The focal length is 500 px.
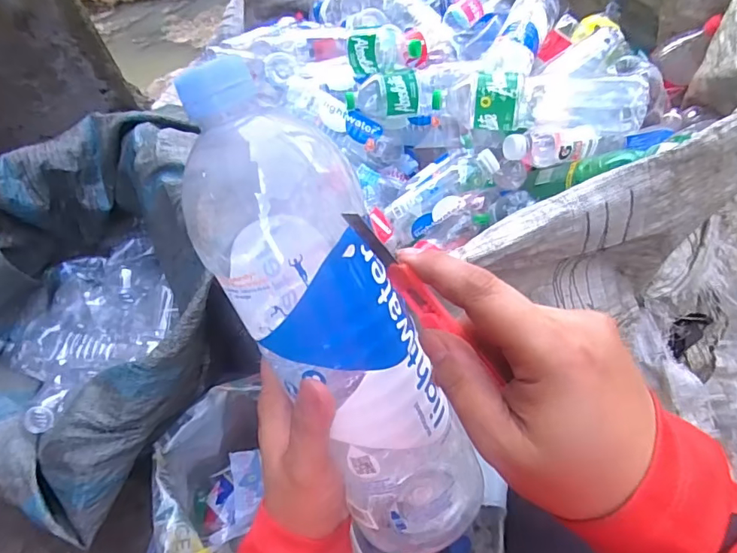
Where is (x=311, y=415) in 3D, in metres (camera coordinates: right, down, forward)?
(-0.026, 0.064, 0.228)

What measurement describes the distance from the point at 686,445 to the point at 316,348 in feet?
0.52

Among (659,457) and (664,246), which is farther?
(664,246)

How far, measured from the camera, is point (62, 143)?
0.83 meters

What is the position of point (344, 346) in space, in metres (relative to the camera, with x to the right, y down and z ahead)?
(-0.012, 0.034, 0.244)

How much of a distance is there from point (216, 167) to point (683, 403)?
85.4cm

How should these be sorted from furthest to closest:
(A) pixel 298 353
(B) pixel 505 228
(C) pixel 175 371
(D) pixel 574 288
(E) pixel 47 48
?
(E) pixel 47 48
(D) pixel 574 288
(C) pixel 175 371
(B) pixel 505 228
(A) pixel 298 353

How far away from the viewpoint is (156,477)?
650 millimetres

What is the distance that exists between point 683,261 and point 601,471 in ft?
2.43

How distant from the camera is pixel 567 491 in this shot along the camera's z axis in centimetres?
17.9

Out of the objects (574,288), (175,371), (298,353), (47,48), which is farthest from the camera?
(47,48)

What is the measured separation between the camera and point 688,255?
2.592ft

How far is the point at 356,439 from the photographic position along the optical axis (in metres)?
0.25

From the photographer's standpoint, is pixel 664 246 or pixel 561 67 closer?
pixel 664 246

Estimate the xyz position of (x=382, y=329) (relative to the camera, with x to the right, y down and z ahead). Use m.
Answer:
(0.007, 0.025, 0.239)

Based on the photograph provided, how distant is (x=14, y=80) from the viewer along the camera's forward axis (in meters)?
1.35

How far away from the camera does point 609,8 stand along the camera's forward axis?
85.2cm

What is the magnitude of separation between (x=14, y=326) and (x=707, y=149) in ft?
3.33

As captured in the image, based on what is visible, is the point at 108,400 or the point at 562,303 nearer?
the point at 108,400

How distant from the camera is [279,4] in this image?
4.131ft

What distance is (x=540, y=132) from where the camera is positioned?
0.79 metres

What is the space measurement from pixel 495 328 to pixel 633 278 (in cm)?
64.7

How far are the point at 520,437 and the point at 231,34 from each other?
1236 millimetres
